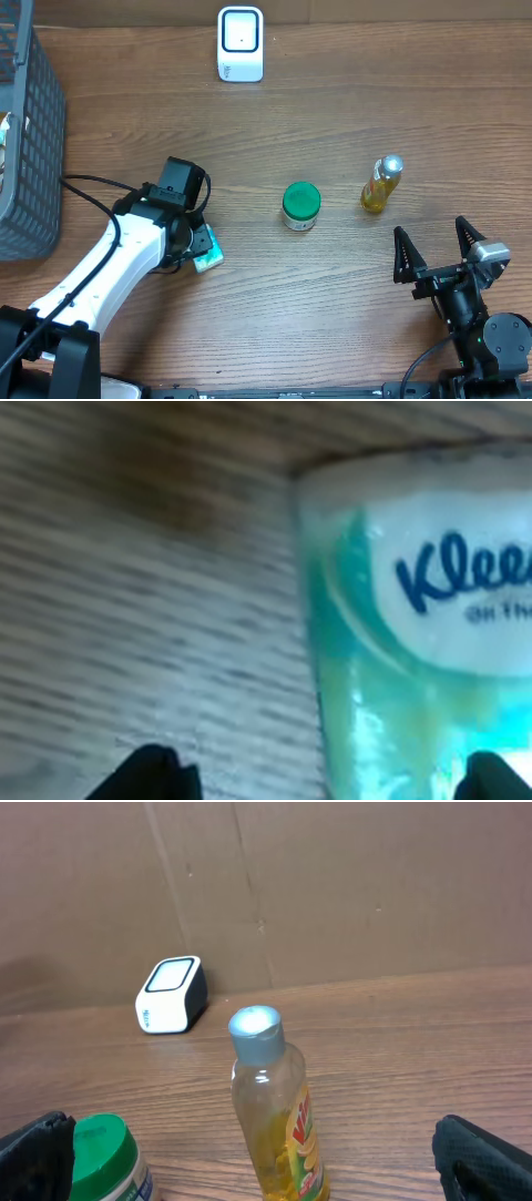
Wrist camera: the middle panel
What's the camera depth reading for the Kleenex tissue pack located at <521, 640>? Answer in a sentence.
The distance between the lens and the Kleenex tissue pack located at <521, 640> is 10.2 cm.

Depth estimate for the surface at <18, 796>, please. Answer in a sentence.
Looking through the camera, the surface at <18, 796> is about 14.4 cm away.

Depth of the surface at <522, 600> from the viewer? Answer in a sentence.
The surface at <522, 600> appears at a camera distance of 10.0 cm.

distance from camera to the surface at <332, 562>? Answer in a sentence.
The camera sees the surface at <332, 562> at a depth of 10.3 cm.

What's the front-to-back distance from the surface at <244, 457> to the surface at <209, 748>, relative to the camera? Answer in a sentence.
The depth gap between the surface at <244, 457> and the farther surface at <209, 748> is 2.1 cm.

